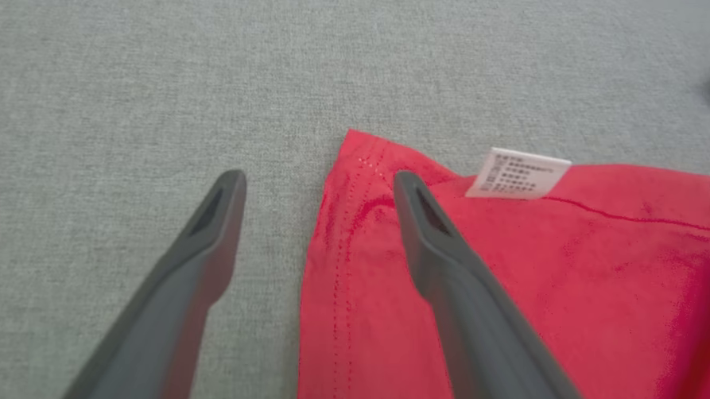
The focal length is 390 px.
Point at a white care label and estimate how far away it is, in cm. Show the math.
Pixel: (518, 176)
Endpoints: (479, 172), (562, 175)
Size in pixels = sqrt((562 - 479)**2 + (175 - 172)**2) = 83 px
Actual size ~ 3.2 cm
Distance = focal length * actual size / size in pixels = 390 * 3.2 / 83 = 15.0 cm
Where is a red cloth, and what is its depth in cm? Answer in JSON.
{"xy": [670, 280], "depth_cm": 15.7}
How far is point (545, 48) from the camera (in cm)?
22.4
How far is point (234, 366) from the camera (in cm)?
12.9
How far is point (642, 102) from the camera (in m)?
0.209
